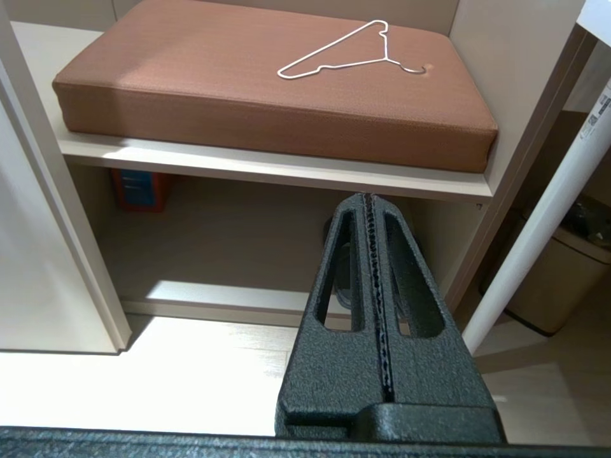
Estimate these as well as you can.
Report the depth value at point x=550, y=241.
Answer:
80.7 centimetres or so.
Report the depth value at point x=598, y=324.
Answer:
96.1 centimetres or so.
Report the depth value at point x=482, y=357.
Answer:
88.2 centimetres or so.
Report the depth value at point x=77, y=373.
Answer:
80.8 centimetres or so.
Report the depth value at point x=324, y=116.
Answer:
61.7 centimetres or so.
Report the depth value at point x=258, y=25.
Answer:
81.7 centimetres or so.
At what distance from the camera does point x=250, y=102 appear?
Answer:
61.2 centimetres from the camera.
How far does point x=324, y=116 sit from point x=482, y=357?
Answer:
Somewhere around 64.2 centimetres.
